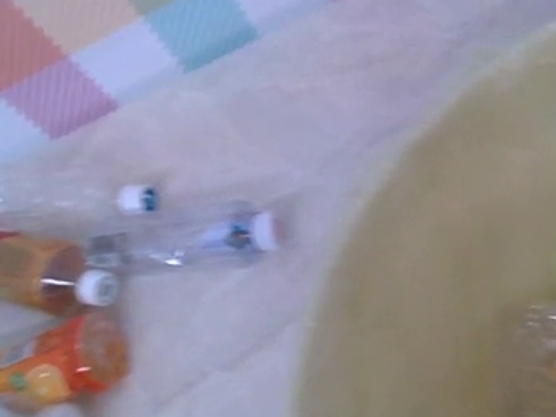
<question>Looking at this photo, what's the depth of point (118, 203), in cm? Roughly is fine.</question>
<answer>Roughly 60 centimeters.</answer>
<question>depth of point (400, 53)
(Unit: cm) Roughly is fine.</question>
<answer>Roughly 59 centimeters.</answer>
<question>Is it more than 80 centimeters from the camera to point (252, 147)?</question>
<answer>No.</answer>
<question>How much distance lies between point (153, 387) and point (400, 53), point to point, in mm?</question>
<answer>Roughly 372 millimeters.</answer>
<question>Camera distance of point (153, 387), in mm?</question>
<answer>Roughly 535 millimeters.</answer>
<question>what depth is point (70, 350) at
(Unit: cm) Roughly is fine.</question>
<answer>Roughly 51 centimeters.</answer>
